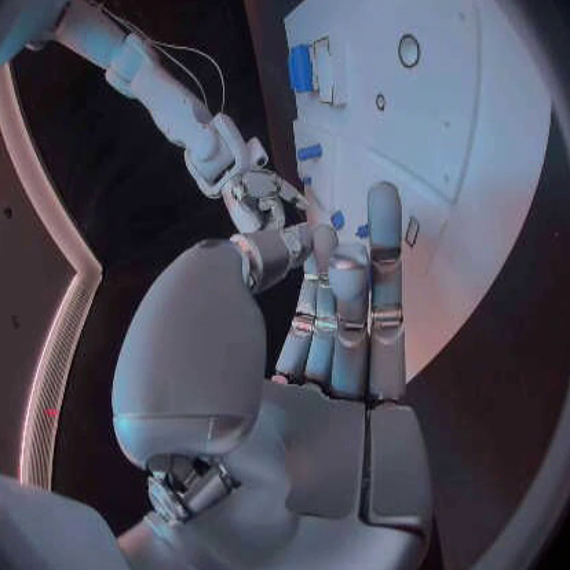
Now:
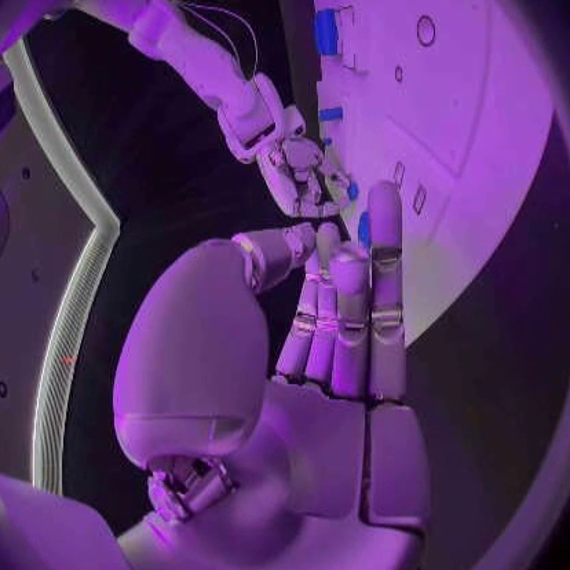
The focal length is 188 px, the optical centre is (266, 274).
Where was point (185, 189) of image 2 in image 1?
[165, 235]
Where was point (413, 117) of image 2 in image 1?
[399, 146]
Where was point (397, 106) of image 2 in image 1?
[380, 136]
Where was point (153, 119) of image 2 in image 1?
[133, 164]
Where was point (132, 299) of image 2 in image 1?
[114, 350]
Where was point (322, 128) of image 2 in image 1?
[301, 168]
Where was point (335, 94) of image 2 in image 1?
[312, 132]
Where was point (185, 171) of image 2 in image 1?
[165, 217]
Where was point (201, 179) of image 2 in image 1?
[182, 225]
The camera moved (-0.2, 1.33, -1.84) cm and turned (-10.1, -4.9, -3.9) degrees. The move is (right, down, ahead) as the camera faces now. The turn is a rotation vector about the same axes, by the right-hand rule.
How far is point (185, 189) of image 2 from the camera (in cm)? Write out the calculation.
In image 1: (165, 235)
Lens distortion: too large to triangulate
Depth by eye ≈ 113.4 cm
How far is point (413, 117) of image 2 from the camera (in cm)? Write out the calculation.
In image 1: (399, 146)
Lens distortion: too large to triangulate
Depth by eye ≈ 11.6 cm
